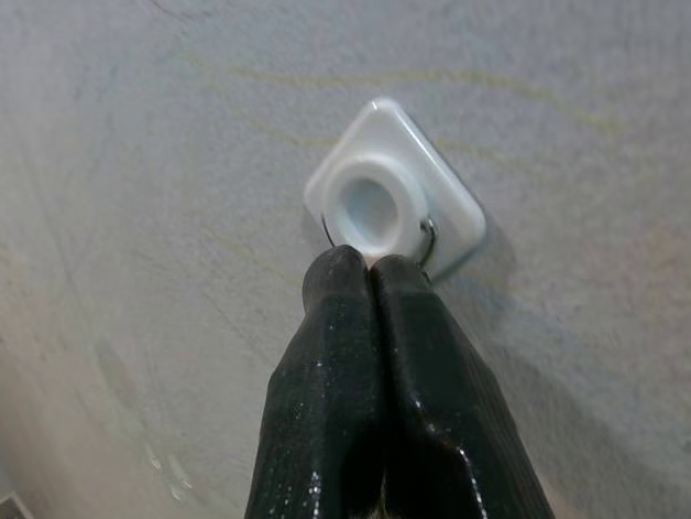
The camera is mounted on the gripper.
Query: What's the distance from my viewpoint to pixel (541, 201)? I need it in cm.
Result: Around 9.8 cm.
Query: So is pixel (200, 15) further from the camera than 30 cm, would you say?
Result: No.
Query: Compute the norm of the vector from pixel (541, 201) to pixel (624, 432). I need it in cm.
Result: Around 5.7 cm.
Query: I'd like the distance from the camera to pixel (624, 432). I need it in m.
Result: Around 0.103 m.
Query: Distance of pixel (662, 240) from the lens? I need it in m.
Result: Around 0.086 m.
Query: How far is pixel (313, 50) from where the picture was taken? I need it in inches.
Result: Around 4.9 in.
